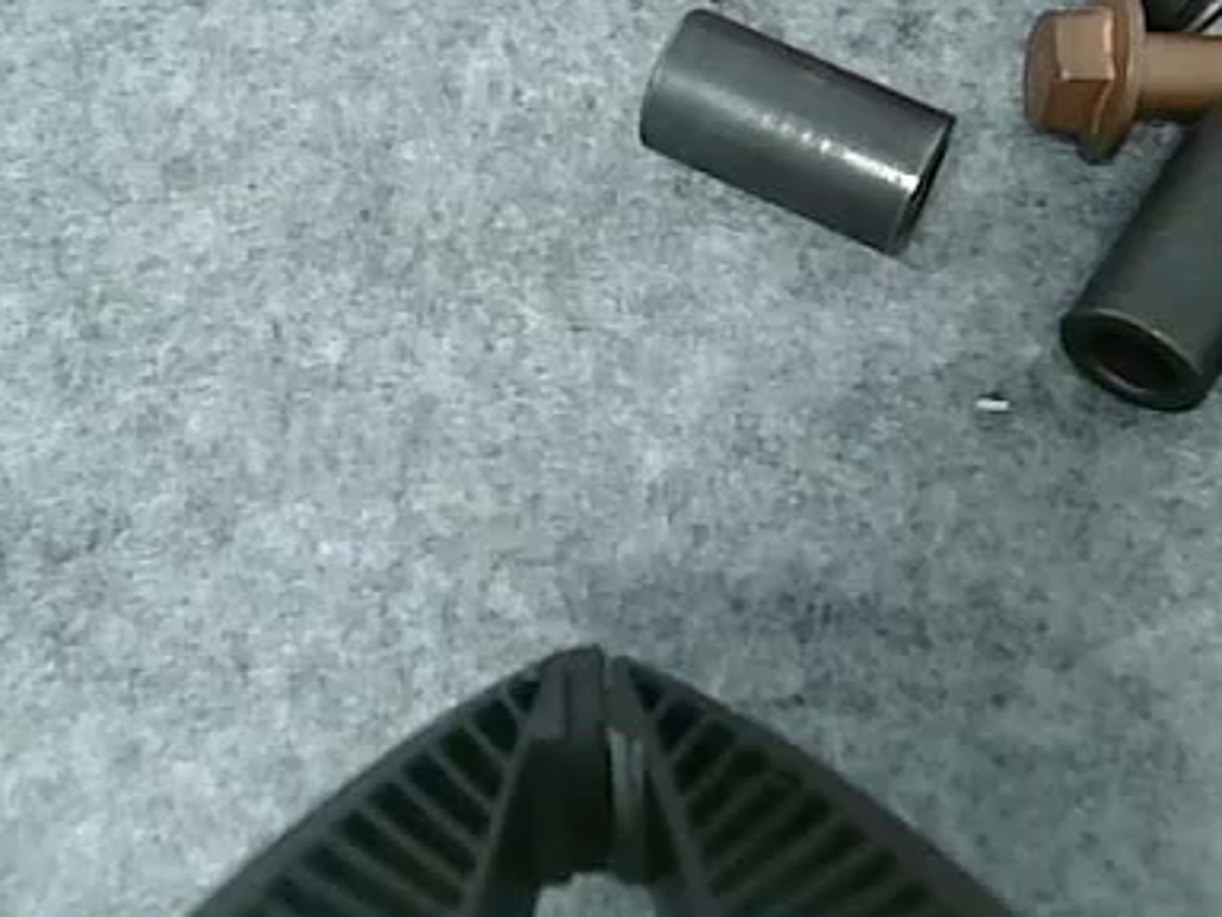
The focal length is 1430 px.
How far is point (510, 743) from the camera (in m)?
0.121
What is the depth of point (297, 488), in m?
0.167
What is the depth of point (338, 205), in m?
0.179
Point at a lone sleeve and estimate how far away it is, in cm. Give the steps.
Location: (797, 132)
Endpoints: (652, 69), (929, 189)
Size in pixels = √((929 - 652)² + (189 - 69)²) = 302 px
Real size ≈ 3.5 cm
Distance = focal length · real size / size in pixels = 1430 · 3.5 / 302 = 16.6 cm
